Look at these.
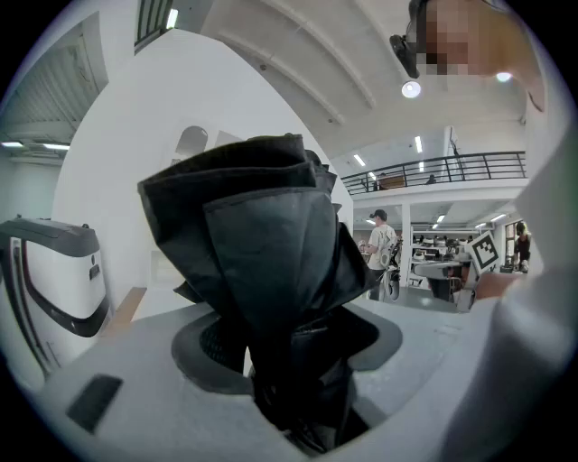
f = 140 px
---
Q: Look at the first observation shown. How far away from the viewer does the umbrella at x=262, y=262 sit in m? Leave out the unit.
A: 0.07
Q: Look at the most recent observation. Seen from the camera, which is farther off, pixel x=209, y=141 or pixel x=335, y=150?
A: pixel x=335, y=150
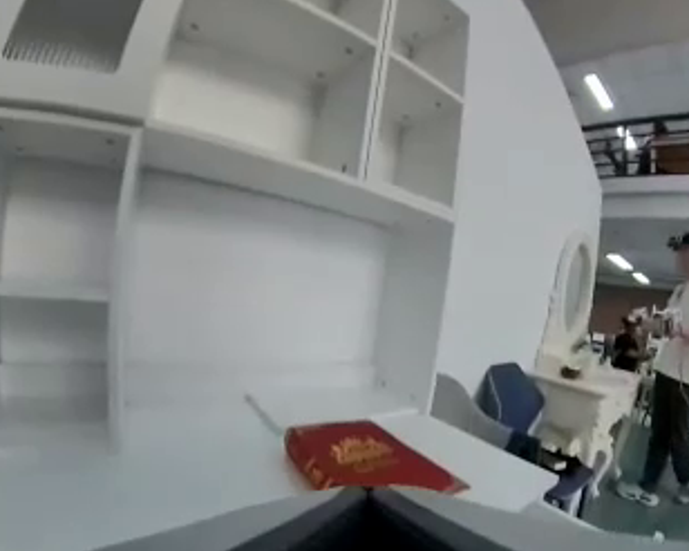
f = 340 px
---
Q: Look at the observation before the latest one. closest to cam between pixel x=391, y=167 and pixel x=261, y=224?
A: pixel x=261, y=224
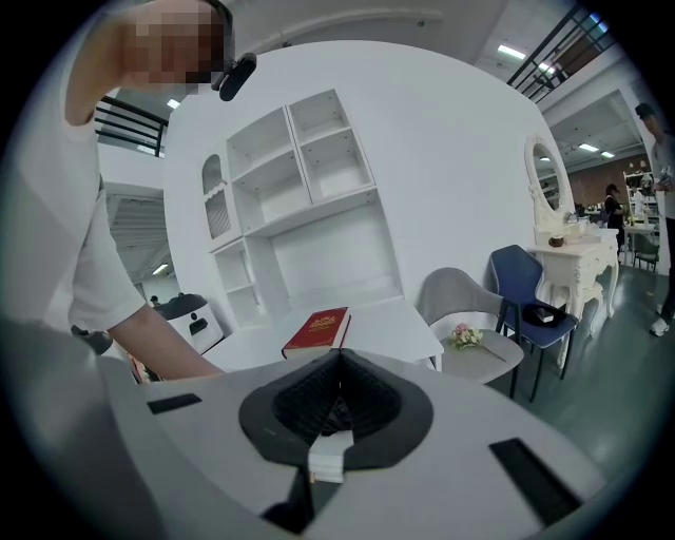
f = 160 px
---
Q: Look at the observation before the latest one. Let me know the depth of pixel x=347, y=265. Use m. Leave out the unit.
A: 0.97
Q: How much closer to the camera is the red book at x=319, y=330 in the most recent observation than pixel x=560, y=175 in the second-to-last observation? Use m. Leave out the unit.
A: 1.25
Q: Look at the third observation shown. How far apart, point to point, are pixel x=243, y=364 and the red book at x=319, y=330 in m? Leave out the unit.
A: 0.33
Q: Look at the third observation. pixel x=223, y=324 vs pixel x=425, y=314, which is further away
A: pixel x=223, y=324
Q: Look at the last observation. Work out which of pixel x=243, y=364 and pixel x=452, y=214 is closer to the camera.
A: pixel x=243, y=364
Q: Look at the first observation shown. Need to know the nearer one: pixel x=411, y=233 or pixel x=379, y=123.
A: pixel x=411, y=233
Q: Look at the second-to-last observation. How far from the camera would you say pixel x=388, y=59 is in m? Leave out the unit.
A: 0.71
